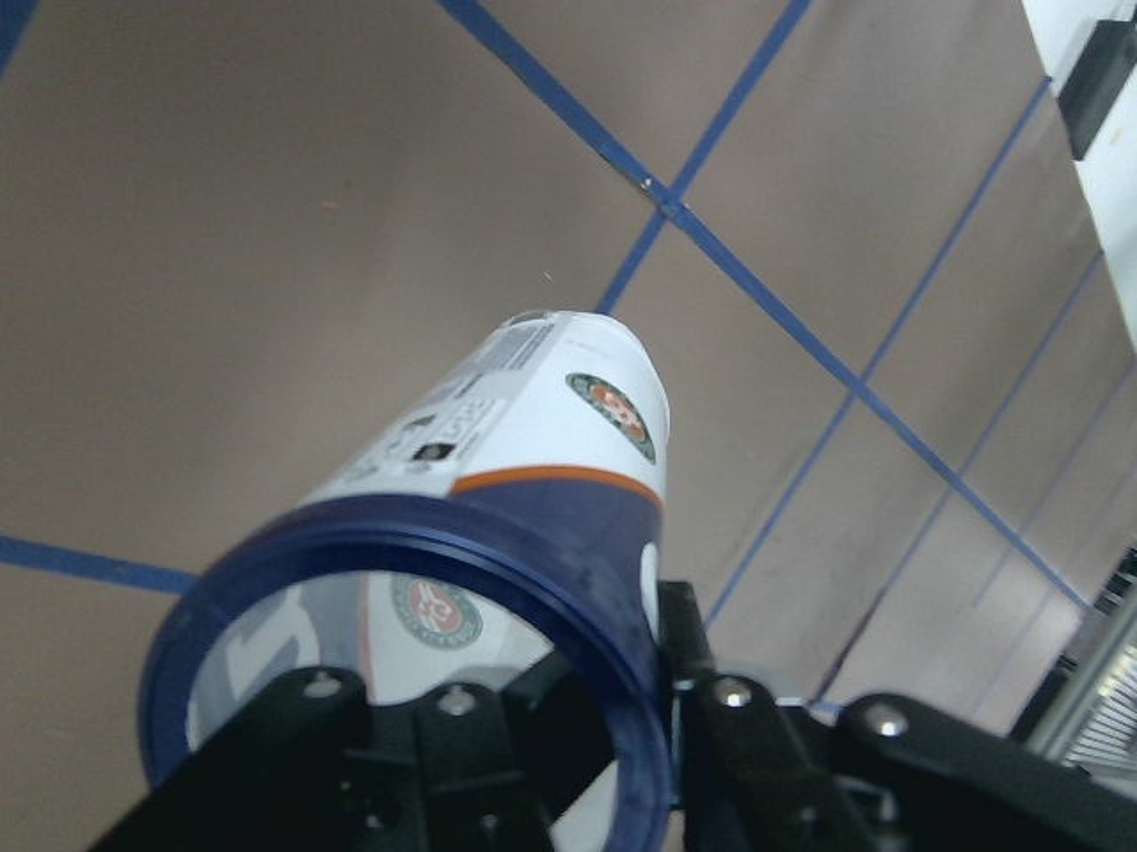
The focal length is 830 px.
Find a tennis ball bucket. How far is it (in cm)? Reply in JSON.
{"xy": [484, 540], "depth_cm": 11.3}
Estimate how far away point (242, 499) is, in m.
0.322
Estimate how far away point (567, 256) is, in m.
0.365
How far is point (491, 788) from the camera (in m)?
0.084
